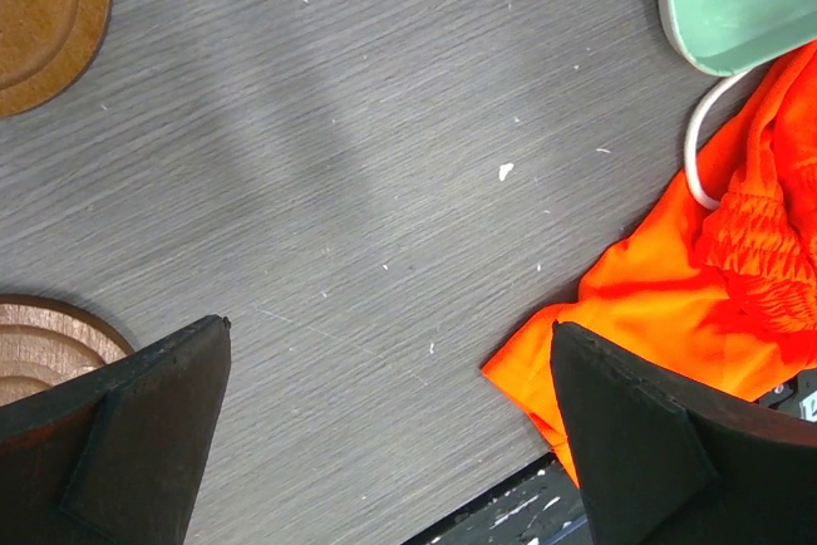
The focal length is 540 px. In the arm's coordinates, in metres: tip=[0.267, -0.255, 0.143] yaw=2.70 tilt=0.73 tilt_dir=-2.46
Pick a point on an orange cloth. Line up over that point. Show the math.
Orange cloth: at (739, 288)
Spot straight below the gripper: (299, 241)
Offset right in the image ≈ 0.268 m
Offset up in the image ≈ -0.043 m
Image right, in the arm's axes = (cos(yaw), sin(yaw)) = (cos(2.70), sin(2.70)) = (-0.904, 0.427)
Image up, in the arm's axes = (-sin(yaw), cos(yaw)) = (-0.427, -0.904)
Move = offset right × image right + offset up × image up = 0.268 × (-0.904, 0.427) + (-0.043) × (-0.427, -0.904) = (-0.224, 0.153) m
Target = tip + move = (0.267, -0.255) + (-0.224, 0.153) = (0.043, -0.102) m
Length of the move = √((-0.224)² + 0.153²) = 0.271 m
Already lined up (within 0.02 m)? 0.271 ≥ 0.02, so no
